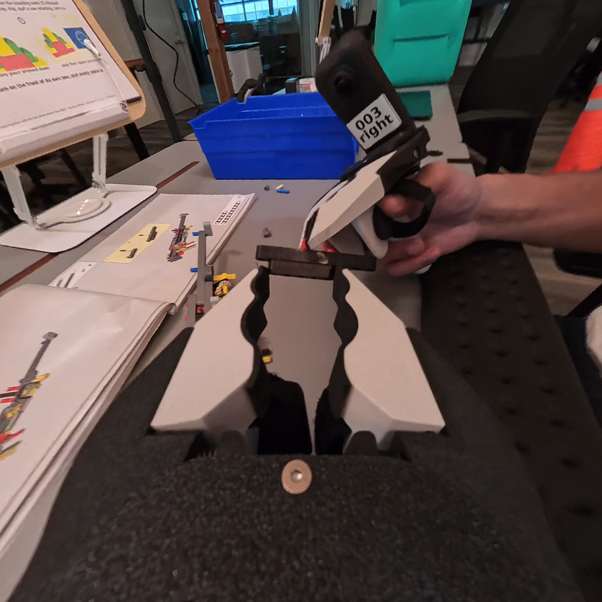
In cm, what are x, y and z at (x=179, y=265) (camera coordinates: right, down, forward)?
(-15.5, -4.6, 32.3)

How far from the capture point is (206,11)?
3101mm

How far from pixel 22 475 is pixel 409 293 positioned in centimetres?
34.2

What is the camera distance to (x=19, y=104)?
0.308m

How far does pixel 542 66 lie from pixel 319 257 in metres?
1.210

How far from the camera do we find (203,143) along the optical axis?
1.524 feet

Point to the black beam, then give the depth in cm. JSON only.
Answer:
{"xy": [314, 261], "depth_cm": 14.8}

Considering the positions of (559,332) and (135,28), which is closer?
(559,332)

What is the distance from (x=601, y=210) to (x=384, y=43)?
1.150 metres

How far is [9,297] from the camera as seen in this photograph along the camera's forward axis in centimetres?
27.9

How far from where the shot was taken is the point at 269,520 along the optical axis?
4.4 cm

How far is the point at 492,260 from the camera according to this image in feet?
0.838

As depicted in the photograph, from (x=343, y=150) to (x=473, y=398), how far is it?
45.6 cm

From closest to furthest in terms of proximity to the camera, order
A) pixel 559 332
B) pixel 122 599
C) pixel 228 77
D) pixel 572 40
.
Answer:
pixel 122 599
pixel 559 332
pixel 572 40
pixel 228 77

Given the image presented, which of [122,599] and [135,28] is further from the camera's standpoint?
[135,28]

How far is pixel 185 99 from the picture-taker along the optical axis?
14.843 ft

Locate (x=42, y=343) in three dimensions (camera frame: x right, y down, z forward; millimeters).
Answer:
(-252, 41, 247)

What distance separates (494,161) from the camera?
0.848 meters
